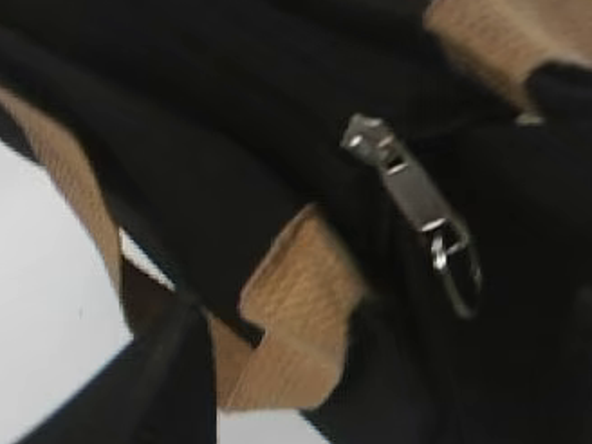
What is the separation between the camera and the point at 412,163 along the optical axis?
6.89 inches

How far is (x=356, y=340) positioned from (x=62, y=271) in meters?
0.269

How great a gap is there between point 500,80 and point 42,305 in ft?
1.013

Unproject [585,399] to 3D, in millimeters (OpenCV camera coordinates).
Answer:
(35, 21, 104)

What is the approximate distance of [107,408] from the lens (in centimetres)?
9.2

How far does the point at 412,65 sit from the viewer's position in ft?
0.620

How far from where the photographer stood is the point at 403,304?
186mm

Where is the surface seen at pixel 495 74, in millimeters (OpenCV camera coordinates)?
(41, -30, 179)

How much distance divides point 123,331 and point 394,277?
0.247 m

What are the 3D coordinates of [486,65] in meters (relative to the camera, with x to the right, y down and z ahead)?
(0.039, -0.032, 0.179)

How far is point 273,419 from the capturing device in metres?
0.369

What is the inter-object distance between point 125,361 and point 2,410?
35.5 cm

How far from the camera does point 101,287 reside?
16.61 inches

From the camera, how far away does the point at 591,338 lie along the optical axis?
10.2cm

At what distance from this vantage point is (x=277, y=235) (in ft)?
0.622

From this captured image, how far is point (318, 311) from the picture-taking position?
0.184 m

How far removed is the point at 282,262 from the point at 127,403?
95 mm
